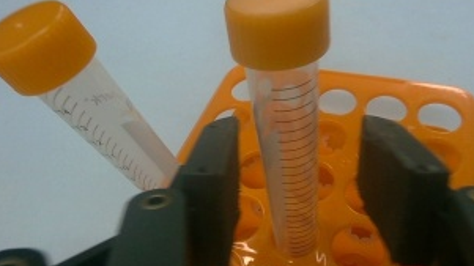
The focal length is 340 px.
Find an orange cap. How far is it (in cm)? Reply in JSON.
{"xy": [38, 48], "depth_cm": 7.0}
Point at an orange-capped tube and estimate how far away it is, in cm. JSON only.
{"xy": [276, 10], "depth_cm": 6.3}
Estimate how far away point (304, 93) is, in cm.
7.5
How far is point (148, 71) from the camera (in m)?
0.271
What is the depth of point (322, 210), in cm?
12.8
